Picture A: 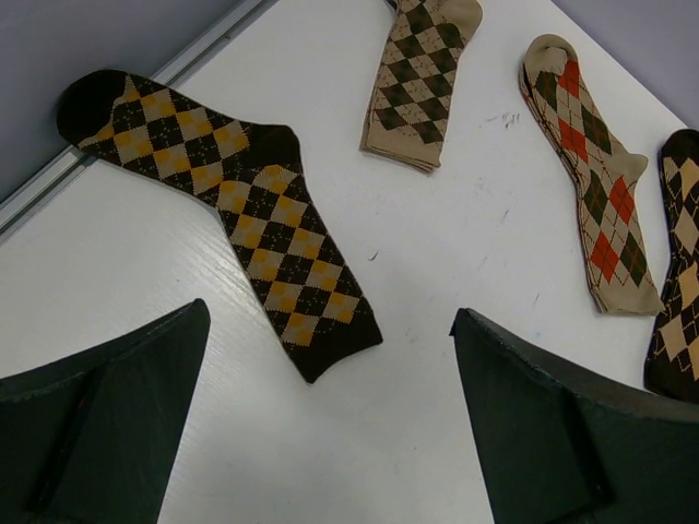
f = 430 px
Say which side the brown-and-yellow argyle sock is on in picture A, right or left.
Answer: Left
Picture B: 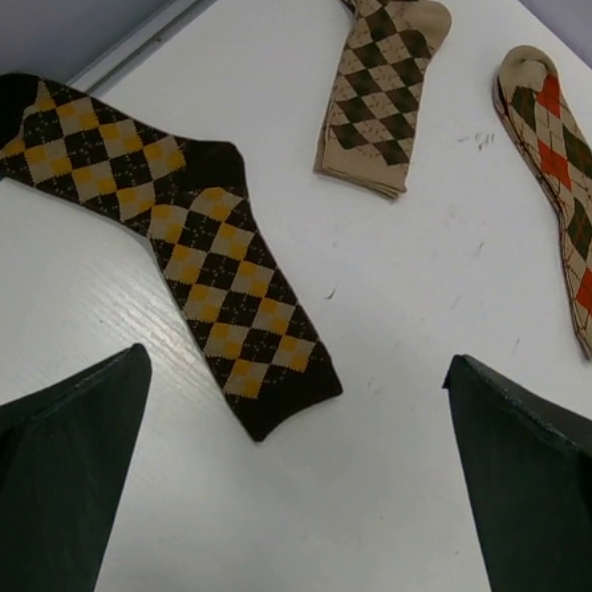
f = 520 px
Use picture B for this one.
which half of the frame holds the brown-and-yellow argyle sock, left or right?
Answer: Left
